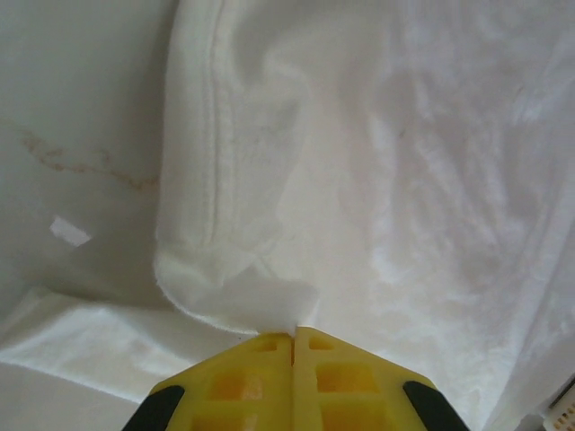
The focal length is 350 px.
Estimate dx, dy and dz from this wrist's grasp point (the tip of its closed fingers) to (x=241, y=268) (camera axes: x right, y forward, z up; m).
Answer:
(-0.022, 0.058, 0.012)

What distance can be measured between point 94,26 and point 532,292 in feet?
1.17

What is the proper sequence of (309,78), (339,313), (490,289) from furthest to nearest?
(490,289)
(339,313)
(309,78)

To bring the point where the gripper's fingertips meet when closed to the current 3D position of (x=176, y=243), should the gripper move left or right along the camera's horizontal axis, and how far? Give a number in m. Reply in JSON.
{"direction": "left", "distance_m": 0.044}

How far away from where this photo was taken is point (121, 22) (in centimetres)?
9.5

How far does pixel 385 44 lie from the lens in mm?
133

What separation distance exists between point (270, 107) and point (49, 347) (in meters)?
0.12

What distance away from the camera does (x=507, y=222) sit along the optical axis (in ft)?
0.76

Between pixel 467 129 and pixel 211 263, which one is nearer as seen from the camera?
pixel 211 263

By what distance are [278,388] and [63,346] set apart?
0.355ft

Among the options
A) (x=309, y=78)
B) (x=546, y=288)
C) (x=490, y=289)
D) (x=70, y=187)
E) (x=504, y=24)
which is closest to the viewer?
(x=70, y=187)

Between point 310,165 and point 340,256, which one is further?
point 340,256

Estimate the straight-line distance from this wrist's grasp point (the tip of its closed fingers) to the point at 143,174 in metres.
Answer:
0.07

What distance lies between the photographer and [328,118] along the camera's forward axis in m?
0.14

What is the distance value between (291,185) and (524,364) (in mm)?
386

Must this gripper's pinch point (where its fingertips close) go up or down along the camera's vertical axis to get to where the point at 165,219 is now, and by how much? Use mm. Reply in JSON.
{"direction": "up", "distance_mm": 33}

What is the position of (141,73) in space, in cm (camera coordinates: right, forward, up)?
(-4.3, 10.3, 4.2)

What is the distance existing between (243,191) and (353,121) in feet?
0.17

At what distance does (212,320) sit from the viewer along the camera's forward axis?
148mm

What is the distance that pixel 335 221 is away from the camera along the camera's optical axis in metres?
0.17

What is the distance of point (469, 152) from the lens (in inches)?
7.14

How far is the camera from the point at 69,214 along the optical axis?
0.11 metres

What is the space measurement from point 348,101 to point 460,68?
2.25 inches

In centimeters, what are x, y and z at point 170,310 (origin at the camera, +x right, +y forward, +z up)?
(-5.0, 14.9, -4.0)

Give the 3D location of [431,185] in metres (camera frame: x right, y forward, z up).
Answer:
(0.074, 0.180, 0.015)

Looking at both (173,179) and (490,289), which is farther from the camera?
(490,289)

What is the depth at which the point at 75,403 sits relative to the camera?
0.485 feet
